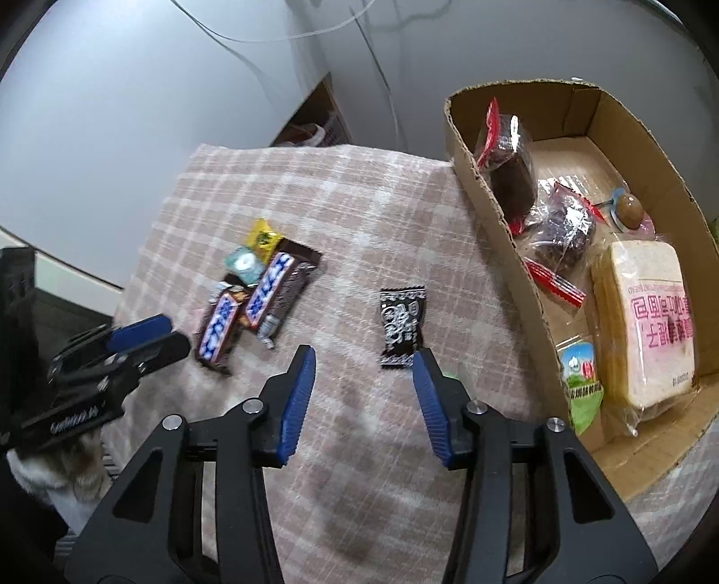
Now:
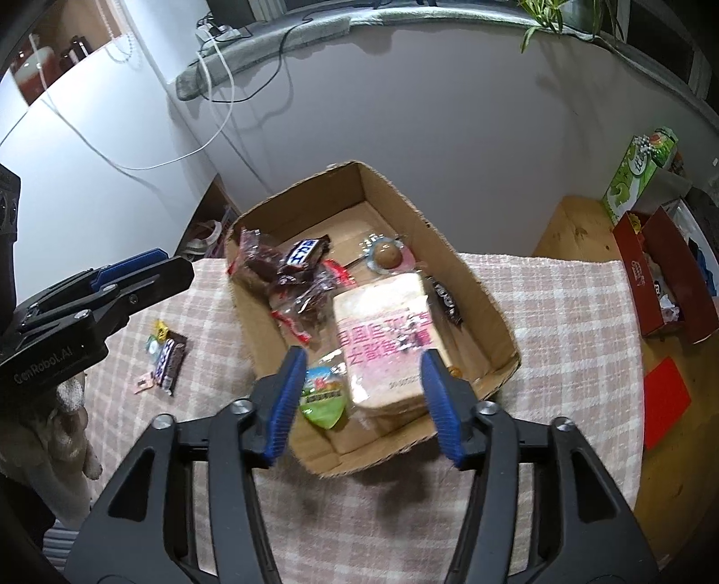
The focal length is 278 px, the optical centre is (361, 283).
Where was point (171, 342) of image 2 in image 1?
[288, 259]
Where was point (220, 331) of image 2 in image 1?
[388, 254]
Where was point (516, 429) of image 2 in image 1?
on the gripper
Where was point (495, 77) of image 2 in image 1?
out of view
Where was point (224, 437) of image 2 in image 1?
on the gripper
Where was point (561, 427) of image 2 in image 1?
on the gripper
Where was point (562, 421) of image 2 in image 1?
on the gripper
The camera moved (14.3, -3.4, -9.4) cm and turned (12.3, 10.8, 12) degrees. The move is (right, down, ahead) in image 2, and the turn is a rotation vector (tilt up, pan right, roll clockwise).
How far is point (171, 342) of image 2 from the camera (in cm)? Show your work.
In image 1: (288, 259)
Lens distortion: too large to triangulate
Estimated depth ≈ 26.9 cm
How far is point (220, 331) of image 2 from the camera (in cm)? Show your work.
In image 1: (388, 254)
Lens distortion: too large to triangulate
Estimated depth ≈ 28.5 cm
